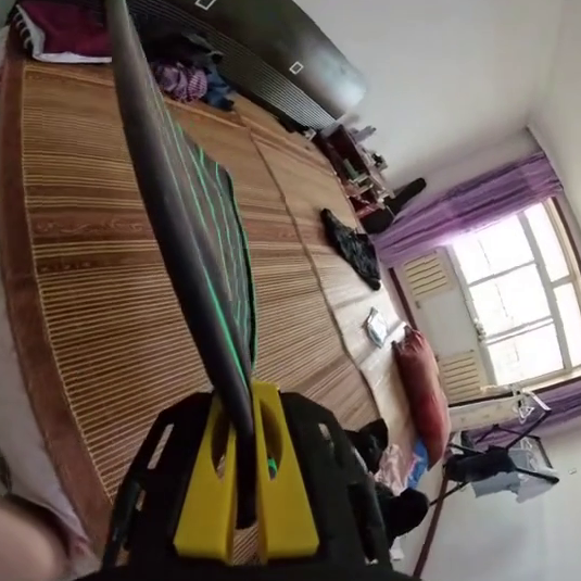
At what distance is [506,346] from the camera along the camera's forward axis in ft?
12.813

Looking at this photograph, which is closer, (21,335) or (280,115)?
(21,335)

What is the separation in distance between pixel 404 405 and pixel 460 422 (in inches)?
96.07

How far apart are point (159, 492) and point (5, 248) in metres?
0.576

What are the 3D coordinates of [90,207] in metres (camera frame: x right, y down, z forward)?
(-0.416, -0.195, 0.561)

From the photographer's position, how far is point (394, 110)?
2.557m

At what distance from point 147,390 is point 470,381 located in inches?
187.40

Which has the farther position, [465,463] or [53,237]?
[465,463]

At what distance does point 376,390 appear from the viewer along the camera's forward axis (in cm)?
118.6

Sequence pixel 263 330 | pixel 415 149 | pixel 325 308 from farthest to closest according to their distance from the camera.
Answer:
pixel 415 149 > pixel 325 308 > pixel 263 330

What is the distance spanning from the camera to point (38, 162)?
49.3 centimetres

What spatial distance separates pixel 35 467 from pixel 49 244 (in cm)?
39.1

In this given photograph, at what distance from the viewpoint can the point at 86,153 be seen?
1.988 feet

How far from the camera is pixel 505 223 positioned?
12.631ft

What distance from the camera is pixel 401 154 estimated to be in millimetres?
3447

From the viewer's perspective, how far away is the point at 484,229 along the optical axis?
13.096 feet

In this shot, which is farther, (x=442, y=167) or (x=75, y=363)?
(x=442, y=167)

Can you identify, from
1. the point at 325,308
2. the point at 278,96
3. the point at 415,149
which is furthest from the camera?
the point at 415,149

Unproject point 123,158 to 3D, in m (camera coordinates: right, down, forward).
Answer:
(-0.418, -0.365, 0.697)

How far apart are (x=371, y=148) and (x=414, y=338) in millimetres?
2172

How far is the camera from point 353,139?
2.581 m

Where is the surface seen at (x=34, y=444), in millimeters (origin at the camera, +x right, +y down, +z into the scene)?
(-367, 208, 298)

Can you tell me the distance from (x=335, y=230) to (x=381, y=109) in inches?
69.06
